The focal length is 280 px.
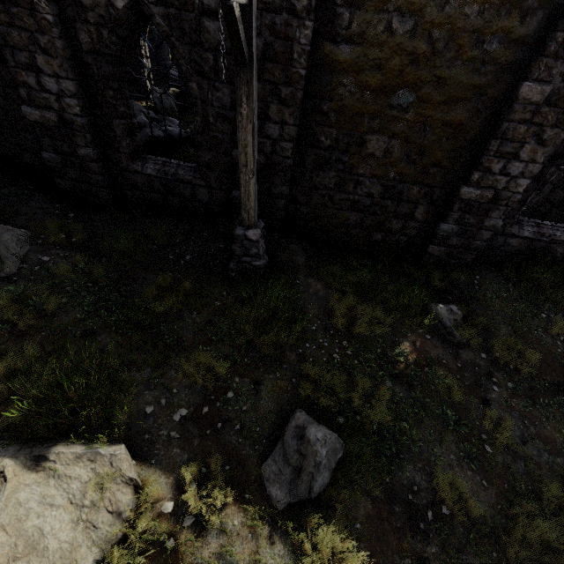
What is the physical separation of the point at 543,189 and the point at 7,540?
15.2 m

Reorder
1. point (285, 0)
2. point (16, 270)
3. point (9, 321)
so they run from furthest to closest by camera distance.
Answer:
point (16, 270) → point (285, 0) → point (9, 321)

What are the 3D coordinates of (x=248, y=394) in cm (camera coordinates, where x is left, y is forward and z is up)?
(56, 477, -190)

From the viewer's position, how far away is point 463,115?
5.81m

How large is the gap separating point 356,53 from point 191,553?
7.93m

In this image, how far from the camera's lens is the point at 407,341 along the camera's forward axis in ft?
20.7

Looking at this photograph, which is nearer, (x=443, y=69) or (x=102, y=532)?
(x=102, y=532)

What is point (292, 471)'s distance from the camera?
393 cm

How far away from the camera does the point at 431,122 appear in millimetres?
5961

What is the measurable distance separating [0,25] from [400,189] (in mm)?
8743

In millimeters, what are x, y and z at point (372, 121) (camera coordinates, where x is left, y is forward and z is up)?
(-1939, 6055, 3453)

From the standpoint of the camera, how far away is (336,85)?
5688 mm

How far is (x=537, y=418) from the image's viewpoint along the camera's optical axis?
5480mm

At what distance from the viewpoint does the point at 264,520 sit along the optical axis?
11.2 feet

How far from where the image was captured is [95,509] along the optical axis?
2.90 metres

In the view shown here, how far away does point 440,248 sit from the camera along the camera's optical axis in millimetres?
7574

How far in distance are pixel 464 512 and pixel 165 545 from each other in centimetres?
397

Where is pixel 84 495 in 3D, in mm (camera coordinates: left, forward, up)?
(2053, 2926, -2217)

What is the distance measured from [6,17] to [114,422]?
746 cm

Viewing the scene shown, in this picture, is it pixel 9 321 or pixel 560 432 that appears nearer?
pixel 9 321

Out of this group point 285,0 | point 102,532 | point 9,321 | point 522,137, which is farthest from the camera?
point 522,137

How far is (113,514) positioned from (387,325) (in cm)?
543

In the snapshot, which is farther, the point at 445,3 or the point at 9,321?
the point at 445,3
